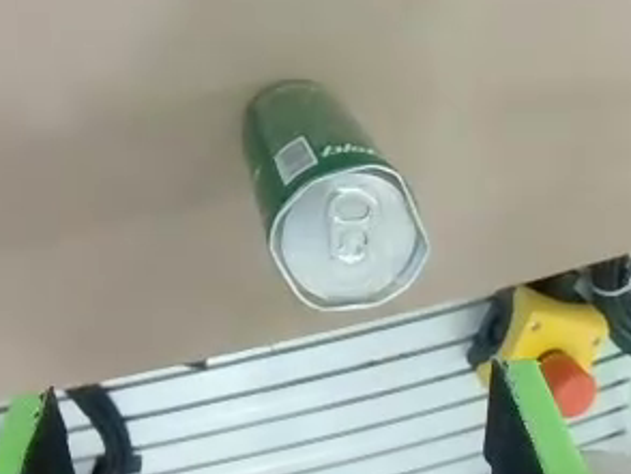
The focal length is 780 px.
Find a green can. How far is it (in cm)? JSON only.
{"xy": [344, 230], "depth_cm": 24.6}
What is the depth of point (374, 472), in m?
0.62
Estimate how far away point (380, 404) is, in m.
0.60
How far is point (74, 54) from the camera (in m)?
0.35
